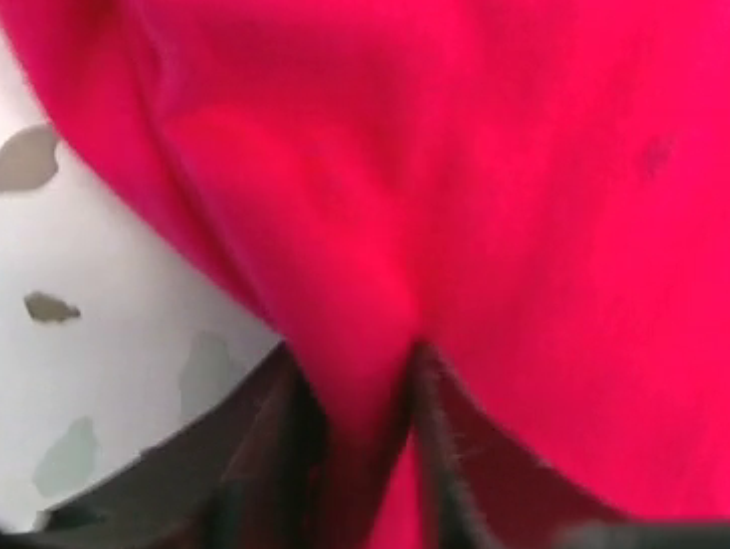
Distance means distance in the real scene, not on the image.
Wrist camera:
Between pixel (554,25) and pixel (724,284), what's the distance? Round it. 0.07 metres
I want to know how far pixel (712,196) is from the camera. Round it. 0.16 metres
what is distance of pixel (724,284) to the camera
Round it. 0.17 metres
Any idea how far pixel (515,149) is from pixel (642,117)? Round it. 0.03 metres
